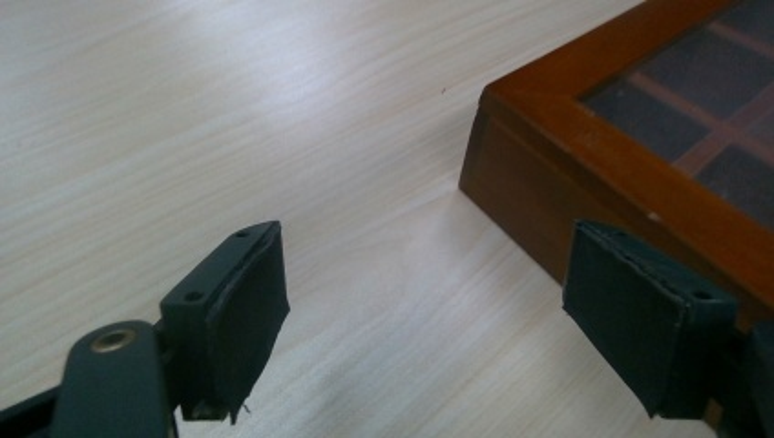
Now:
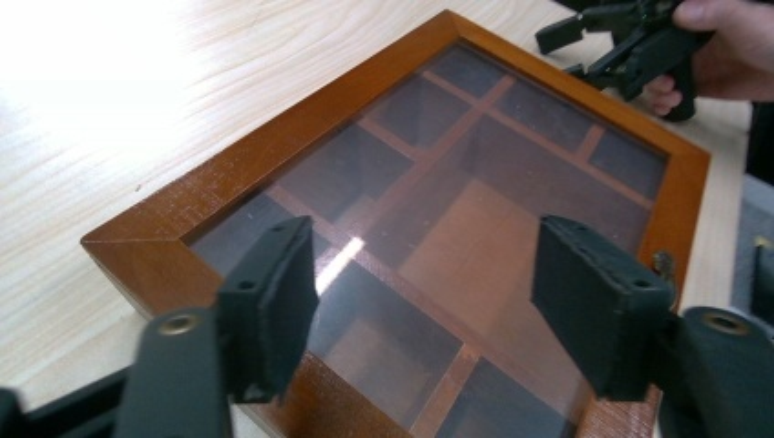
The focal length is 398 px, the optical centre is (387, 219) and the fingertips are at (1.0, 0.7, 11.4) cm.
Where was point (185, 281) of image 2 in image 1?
[590, 129]
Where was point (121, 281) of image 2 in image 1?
[534, 124]
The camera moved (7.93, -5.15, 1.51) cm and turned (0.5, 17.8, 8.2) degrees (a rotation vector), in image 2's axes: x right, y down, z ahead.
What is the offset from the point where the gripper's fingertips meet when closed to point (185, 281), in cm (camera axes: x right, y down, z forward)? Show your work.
Same point in image 1: (590, 129)
Lens distortion: small
With the camera's turn undone = (590, 129) rotated by (-0.5, -17.8, -8.2) degrees = (439, 124)
Disparity in x = 439 - 185 = 254 px
Pixels from centre = 439 - 387 = 52 px
Depth = (focal length * move right - pixels from centre * move ahead) / disparity = (398 * 7.93 - 52 * 1.51) / 254 = (3156.14 - 78.52) / 254 = 3077.62 / 254 = 12.1 cm
Right of the camera = (x - centre x) * depth / focal length = (185 - 387) * 12.1 / 398 = -6.1 cm
Down from the camera = (y - centre y) * depth / focal length = (281 - 219) * 12.1 / 398 = 1.9 cm
Offset = (right, down, depth) - fingertips = (-6.1, 1.9, 12.1) - (1.0, 0.7, 11.4) = (-7.1, 1.2, 0.7) cm
Between the fingers? no
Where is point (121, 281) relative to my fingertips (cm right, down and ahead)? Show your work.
Same point in image 1: (534, 124)
Lens distortion: small
With the camera's turn undone = (534, 124) rotated by (-0.5, -17.8, -8.2) degrees = (391, 123)
Disparity in x = 391 - 121 = 270 px
Pixels from centre = 391 - 387 = 4 px
Depth = (focal length * move right - pixels from centre * move ahead) / disparity = (398 * 7.93 - 4 * 1.51) / 270 = (3156.14 - 6.04) / 270 = 3150.1 / 270 = 11.7 cm
Right of the camera = (x - centre x) * depth / focal length = (121 - 387) * 11.7 / 398 = -7.8 cm
Down from the camera = (y - centre y) * depth / focal length = (281 - 219) * 11.7 / 398 = 1.8 cm
Offset = (right, down, depth) - fingertips = (-7.8, 1.8, 11.7) - (1.0, 0.7, 11.4) = (-8.8, 1.1, 0.3) cm
Between the fingers? no
